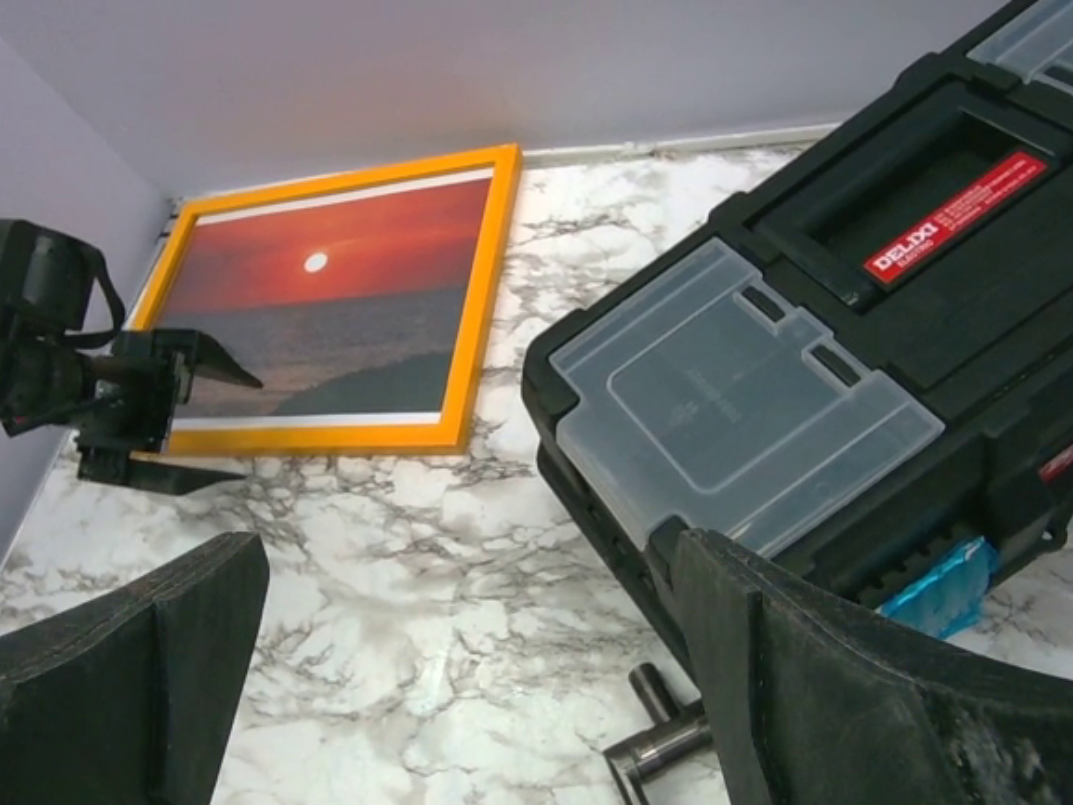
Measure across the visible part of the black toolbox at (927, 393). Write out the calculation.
Actual size ≈ 21.7 cm
Edge pixels: (770, 177), (1041, 550)
Size in the image = √((1041 - 770)² + (550 - 177)²) = 461 px
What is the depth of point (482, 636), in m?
0.530
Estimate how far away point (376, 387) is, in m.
0.657
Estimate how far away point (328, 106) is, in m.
0.757
